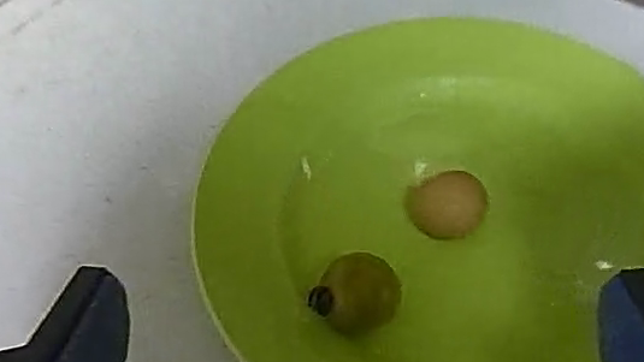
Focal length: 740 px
Would it be a mistake to say the green plate at 601,176 is bigger than the small green fruit at 354,295?
A. no
B. yes
A
At the same distance, could all of the green plate at 601,176 be captured in a frame sized to just contain the small green fruit at 354,295?
A. yes
B. no
B
Suppose the lens faces north horizontally: is the green plate at 601,176 more to the west or east of the image centre?
A. east
B. west
A
